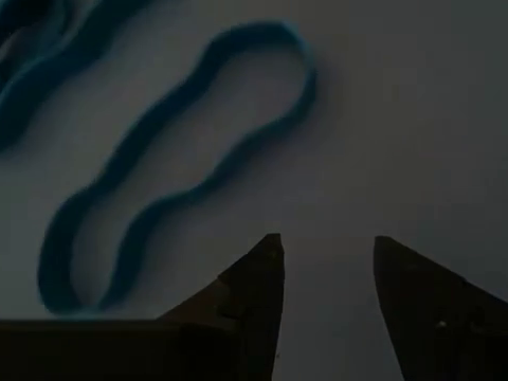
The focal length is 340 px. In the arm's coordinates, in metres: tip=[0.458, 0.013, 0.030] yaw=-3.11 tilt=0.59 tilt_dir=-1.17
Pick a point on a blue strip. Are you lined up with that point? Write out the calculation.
Blue strip: at (19, 79)
Where the gripper would land: (341, 254)
Offset right in the picture ≈ -0.147 m
Offset up in the picture ≈ 0.082 m
Picture right, in the arm's axes = (cos(yaw), sin(yaw)) = (cos(-3.11), sin(-3.11)) = (-1.000, -0.032)
Picture up, in the arm's axes = (-sin(yaw), cos(yaw)) = (0.032, -1.000)
Move = offset right * picture right + offset up * picture up = -0.147 * (-1.000, -0.032) + 0.082 * (0.032, -1.000) = (0.150, -0.077) m
Goal = tip + move = (0.458, 0.013) + (0.150, -0.077) = (0.608, -0.064) m
Length of the move = sqrt(0.150^2 + (-0.077)^2) = 0.169 m
Lined up (within 0.02 m)? 0.169 >= 0.02, so no
